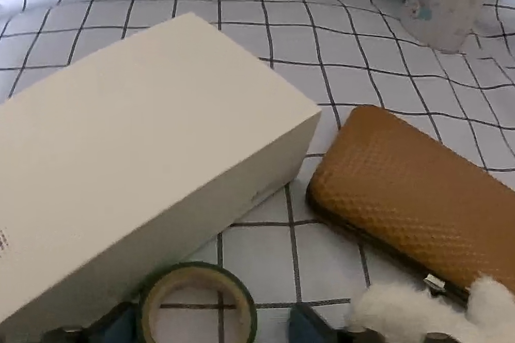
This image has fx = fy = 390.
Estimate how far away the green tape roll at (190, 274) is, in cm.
15.1
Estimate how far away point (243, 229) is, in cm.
17.8
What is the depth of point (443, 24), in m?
0.236
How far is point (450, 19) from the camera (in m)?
0.232
